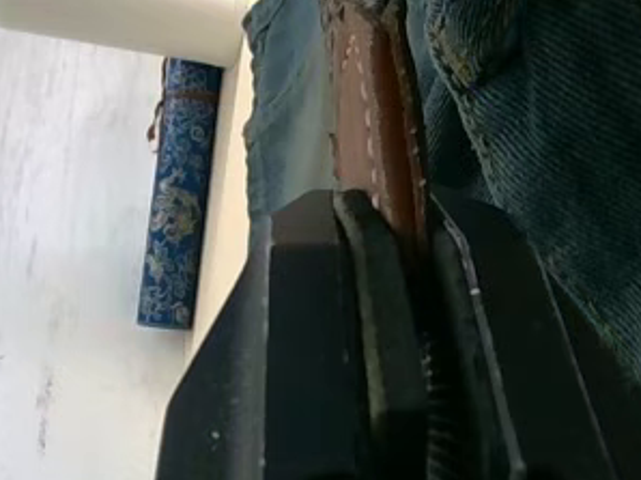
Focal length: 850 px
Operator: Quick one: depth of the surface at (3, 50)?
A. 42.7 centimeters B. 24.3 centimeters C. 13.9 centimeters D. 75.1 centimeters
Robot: D. 75.1 centimeters
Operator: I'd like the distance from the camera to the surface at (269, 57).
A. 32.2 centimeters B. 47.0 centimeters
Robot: B. 47.0 centimeters
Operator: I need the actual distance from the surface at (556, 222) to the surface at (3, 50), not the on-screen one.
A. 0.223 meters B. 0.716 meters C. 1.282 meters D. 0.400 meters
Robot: B. 0.716 meters
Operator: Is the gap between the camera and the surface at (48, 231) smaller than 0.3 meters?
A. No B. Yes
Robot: A. No
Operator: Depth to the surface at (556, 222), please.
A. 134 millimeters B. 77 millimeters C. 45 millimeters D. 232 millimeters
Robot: A. 134 millimeters
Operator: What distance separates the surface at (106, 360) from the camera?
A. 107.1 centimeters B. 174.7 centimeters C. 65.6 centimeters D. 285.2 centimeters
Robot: C. 65.6 centimeters
